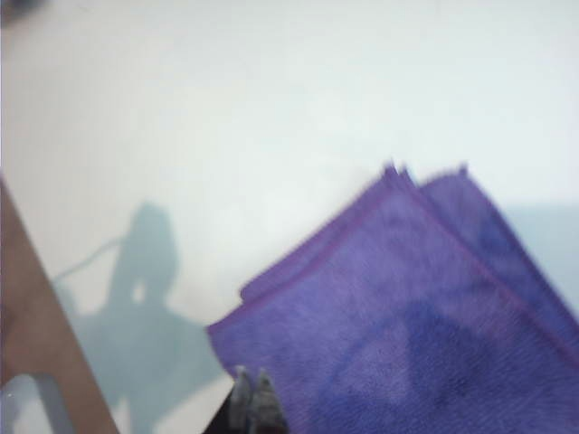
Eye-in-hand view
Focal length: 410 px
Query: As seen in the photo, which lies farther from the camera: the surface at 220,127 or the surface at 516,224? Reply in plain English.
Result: The more distant is the surface at 220,127.
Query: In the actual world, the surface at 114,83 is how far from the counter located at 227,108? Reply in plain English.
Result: I'd say 0.139 m.
